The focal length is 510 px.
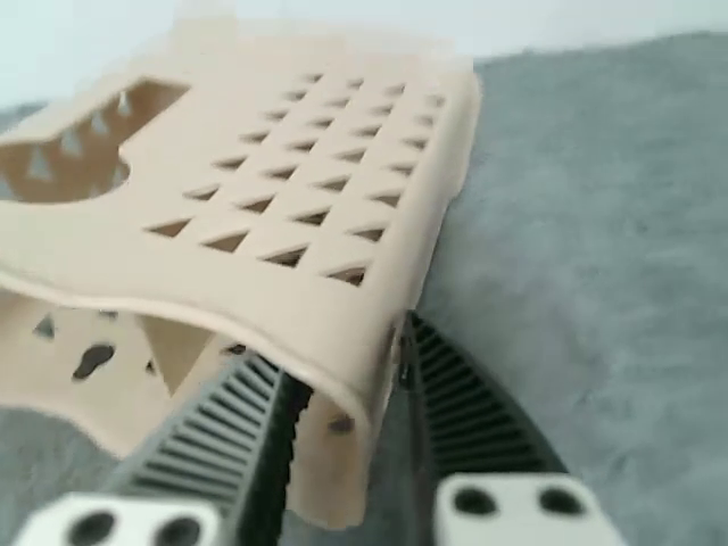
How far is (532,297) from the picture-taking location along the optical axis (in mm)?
224

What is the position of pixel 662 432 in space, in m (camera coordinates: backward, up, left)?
(-0.189, -0.058, -0.110)

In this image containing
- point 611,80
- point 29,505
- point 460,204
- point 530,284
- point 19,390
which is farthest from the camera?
point 611,80

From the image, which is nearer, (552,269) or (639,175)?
(552,269)

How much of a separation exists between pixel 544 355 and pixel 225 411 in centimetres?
15.0

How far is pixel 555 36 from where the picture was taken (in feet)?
1.098

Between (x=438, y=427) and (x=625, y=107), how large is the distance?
0.929ft

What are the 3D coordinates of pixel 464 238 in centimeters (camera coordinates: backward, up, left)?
(-24.4, 1.8, -4.8)

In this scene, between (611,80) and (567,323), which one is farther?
(611,80)

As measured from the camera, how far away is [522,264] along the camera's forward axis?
234 mm

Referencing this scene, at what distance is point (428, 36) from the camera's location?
12.55 inches

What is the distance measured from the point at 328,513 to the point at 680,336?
158 mm

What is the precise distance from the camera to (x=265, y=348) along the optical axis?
0.109 m

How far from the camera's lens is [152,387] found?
194 millimetres

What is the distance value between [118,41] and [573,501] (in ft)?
1.030

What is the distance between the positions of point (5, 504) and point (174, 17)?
0.246m

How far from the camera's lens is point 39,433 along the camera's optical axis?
18.8 cm

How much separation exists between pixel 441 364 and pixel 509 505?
0.038 meters

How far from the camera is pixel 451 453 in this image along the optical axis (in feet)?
0.282

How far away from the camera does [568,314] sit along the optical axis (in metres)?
0.219

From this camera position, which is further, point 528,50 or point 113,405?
point 528,50

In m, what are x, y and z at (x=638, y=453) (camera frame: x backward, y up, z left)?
(-0.185, -0.064, -0.099)

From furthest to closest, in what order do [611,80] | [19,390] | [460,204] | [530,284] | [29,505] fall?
[611,80] → [460,204] → [530,284] → [19,390] → [29,505]
